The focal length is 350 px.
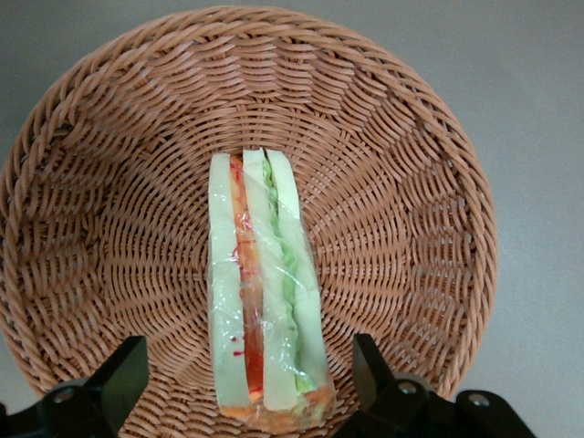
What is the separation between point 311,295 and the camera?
0.158 metres

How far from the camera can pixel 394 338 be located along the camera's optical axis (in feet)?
0.833

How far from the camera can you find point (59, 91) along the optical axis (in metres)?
0.183

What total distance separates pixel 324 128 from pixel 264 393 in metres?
0.163

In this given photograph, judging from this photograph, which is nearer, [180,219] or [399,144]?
[399,144]

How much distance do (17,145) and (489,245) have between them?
0.267 meters

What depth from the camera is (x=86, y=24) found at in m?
0.230

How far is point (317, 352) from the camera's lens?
148 mm

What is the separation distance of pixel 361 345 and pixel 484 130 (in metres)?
0.192

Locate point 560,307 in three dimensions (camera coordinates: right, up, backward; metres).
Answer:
(0.206, -0.065, -0.272)

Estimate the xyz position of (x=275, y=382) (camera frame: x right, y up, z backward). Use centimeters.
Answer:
(-0.8, -6.3, -14.0)

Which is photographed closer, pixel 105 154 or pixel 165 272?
pixel 105 154

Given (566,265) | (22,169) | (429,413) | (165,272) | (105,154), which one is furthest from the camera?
(566,265)

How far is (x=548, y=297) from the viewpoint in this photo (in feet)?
0.885

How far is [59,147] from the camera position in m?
0.198

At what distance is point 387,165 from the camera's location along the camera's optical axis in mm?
235

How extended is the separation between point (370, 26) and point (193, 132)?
136mm

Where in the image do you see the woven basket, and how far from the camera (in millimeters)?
(109, 183), 235 millimeters
